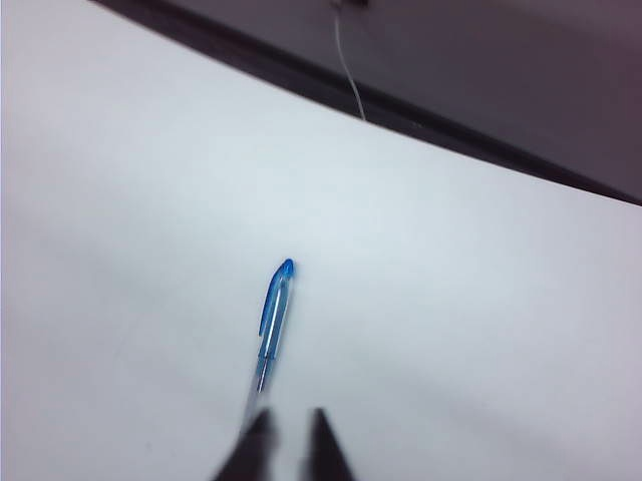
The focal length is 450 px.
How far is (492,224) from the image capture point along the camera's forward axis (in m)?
0.307

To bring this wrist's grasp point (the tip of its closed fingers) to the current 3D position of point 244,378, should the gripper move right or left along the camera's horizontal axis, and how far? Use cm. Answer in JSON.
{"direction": "left", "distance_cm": 4.5}

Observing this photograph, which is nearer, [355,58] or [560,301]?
[560,301]

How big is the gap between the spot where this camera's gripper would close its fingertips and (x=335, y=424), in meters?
0.210

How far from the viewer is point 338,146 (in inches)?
13.07

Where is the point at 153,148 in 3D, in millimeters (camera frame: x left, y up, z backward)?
(130, 68, -346)

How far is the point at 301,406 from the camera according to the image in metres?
0.294

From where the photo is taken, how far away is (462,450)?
0.280m

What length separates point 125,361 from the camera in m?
0.310

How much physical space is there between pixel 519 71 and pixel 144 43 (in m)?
0.582

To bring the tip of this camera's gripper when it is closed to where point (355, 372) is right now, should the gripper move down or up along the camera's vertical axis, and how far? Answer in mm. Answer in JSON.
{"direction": "down", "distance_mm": 49}

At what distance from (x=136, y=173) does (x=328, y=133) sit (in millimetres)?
146

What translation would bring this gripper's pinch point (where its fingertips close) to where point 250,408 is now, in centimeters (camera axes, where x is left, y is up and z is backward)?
(4.1, -7.2, -20.0)

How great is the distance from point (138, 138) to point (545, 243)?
30.1 centimetres

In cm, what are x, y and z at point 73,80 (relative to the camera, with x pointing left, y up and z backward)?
(20.2, 12.7, -36.7)

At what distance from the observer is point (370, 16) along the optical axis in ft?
2.569

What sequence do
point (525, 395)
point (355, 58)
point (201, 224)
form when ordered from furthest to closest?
point (355, 58), point (201, 224), point (525, 395)

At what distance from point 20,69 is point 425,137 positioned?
80.2 centimetres

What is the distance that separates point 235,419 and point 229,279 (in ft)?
0.301

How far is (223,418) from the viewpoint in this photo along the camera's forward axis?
0.296 metres

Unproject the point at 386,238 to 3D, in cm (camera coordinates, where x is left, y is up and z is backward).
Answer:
(-4.1, 0.0, -31.3)

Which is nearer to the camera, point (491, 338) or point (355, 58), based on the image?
point (491, 338)

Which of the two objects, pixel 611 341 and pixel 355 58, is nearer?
pixel 611 341

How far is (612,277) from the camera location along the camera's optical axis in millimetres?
292

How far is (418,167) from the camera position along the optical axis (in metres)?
0.322

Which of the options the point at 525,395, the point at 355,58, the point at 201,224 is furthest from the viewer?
the point at 355,58

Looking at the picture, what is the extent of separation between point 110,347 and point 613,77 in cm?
70.6
